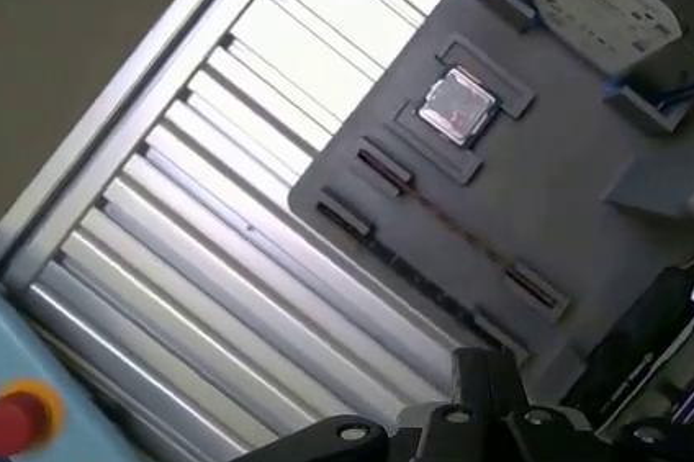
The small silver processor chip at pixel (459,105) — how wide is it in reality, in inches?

1.4in or so.

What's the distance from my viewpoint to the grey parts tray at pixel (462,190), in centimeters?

36.8cm from the camera.

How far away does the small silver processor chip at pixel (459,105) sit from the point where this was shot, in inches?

14.0in, roughly.

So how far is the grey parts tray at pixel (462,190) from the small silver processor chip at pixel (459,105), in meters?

About 0.049m, straight-line.

